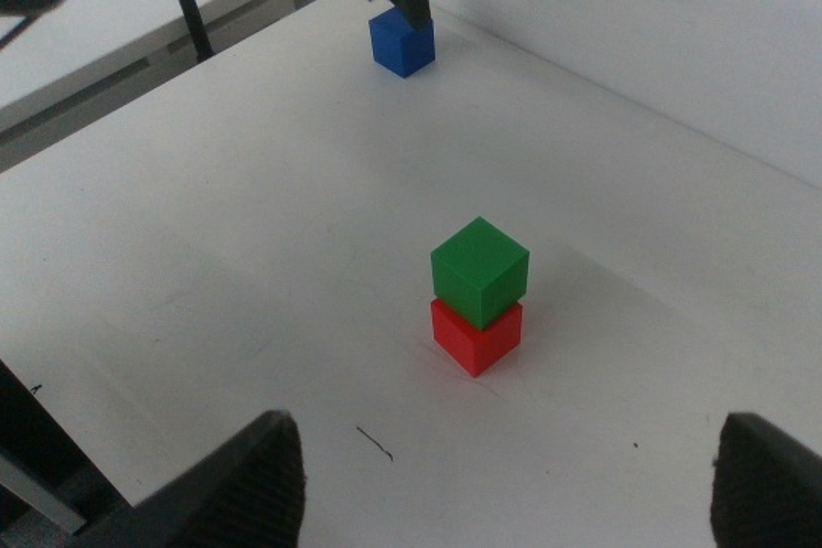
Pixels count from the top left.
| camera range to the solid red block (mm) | 506 |
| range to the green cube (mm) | 472 |
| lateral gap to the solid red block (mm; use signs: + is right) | -4 |
